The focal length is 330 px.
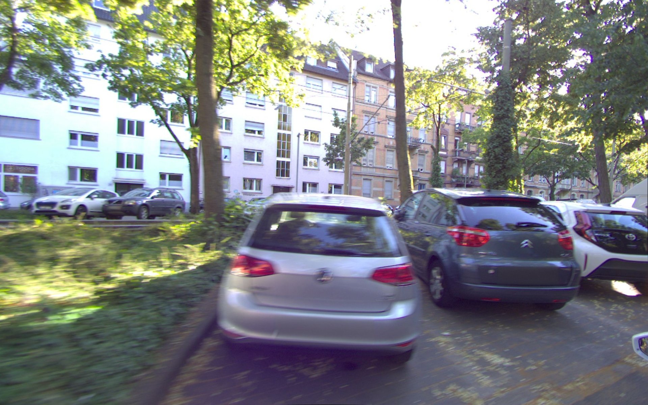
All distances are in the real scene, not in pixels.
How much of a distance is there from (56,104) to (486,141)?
1198 inches

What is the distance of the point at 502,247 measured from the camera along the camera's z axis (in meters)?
4.16

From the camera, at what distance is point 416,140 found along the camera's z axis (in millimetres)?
43830

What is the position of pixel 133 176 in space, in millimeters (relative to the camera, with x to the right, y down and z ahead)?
(-16499, -2394, 28466)

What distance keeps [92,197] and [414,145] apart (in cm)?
3546

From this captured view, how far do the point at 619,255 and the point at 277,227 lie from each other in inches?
225

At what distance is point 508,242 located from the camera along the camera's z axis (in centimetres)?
415

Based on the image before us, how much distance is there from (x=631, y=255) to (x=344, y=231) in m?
5.39

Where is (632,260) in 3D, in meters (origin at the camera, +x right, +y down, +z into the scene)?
(4.84, 0.84, 5.25)

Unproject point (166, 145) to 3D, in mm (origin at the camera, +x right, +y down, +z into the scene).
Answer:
(-14267, -5054, 29669)

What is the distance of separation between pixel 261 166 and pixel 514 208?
3116cm

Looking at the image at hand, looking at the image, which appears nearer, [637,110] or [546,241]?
[546,241]

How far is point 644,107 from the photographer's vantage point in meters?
7.03

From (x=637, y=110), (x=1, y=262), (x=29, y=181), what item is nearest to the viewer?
(x=1, y=262)

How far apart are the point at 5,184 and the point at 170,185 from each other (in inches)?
439

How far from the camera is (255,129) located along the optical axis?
33.6 m

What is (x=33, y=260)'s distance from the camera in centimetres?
417

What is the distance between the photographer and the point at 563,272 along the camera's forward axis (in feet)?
13.9

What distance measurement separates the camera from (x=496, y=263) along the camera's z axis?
4.11m

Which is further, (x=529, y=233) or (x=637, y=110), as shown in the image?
(x=637, y=110)

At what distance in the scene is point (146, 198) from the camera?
16.4 meters

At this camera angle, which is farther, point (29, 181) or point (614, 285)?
point (29, 181)

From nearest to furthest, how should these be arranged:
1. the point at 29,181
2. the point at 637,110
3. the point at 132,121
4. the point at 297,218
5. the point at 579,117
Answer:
the point at 297,218
the point at 637,110
the point at 579,117
the point at 29,181
the point at 132,121
